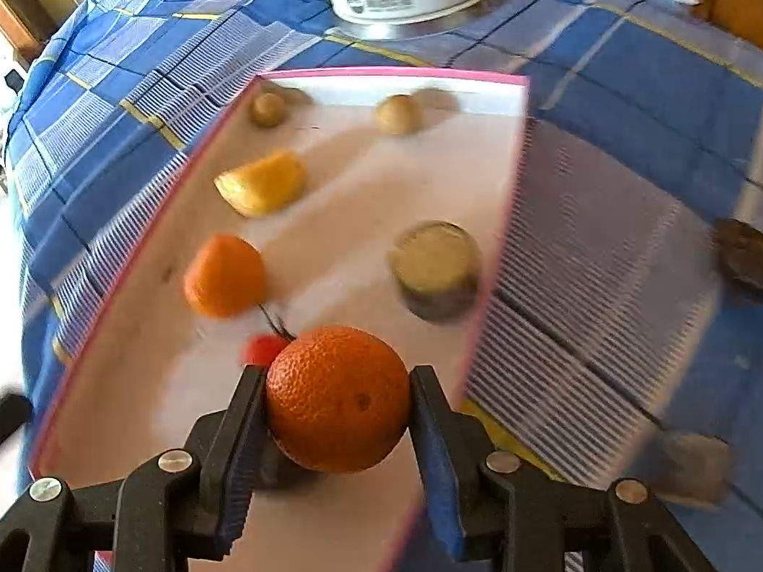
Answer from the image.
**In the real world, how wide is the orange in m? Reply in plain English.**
Somewhere near 0.036 m.

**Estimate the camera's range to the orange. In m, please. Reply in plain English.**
The depth is 0.100 m.

